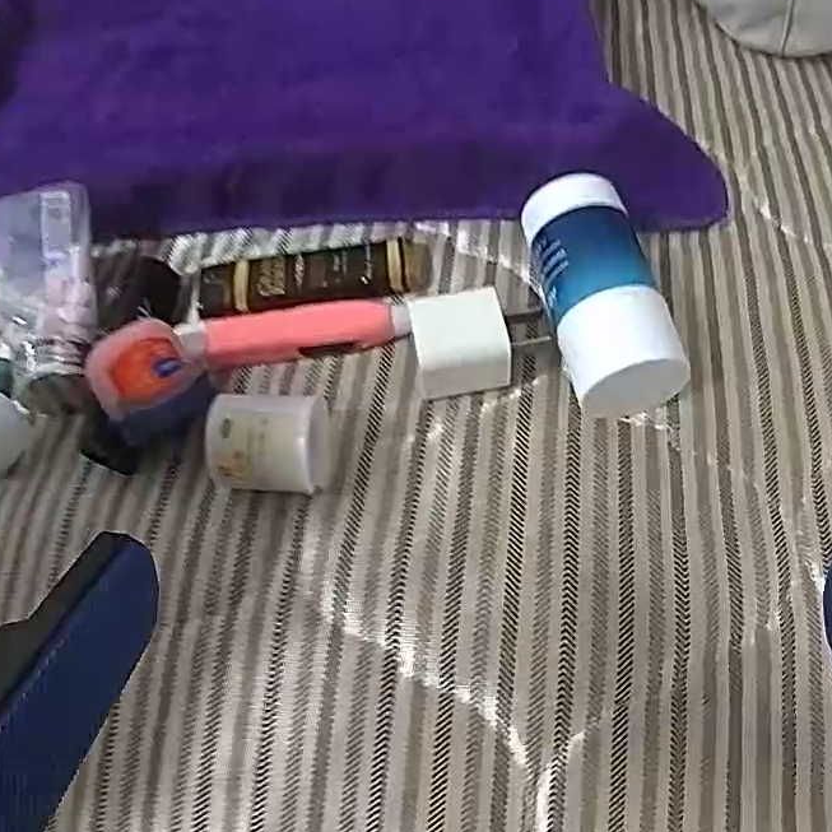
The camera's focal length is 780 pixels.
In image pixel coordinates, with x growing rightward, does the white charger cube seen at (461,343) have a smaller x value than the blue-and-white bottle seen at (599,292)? Yes
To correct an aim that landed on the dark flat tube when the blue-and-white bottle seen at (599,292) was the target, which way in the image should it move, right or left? Right
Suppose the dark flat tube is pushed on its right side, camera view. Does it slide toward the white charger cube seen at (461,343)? No
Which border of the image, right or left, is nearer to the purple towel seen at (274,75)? Left
